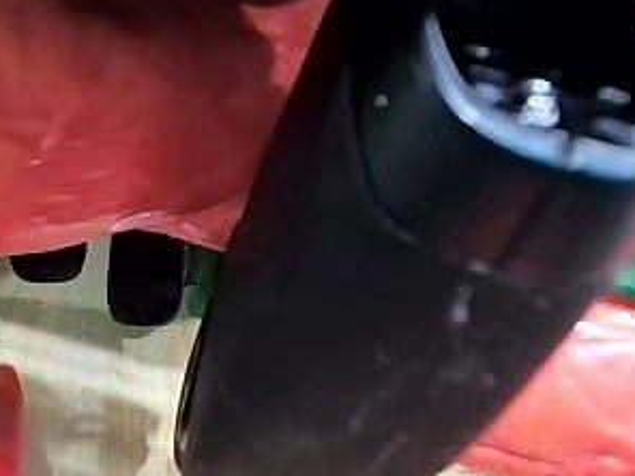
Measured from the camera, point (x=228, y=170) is 8.2 centimeters away.
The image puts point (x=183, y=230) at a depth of 8.7 centimeters.
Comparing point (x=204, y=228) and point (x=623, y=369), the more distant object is point (x=623, y=369).
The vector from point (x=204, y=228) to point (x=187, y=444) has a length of 3.0 centimeters.
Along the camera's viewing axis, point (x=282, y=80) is 7.9 centimeters out.
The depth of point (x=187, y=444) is 9.1 centimeters.
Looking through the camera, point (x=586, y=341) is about 11.2 centimeters away.
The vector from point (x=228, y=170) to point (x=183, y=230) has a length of 1.1 centimeters.
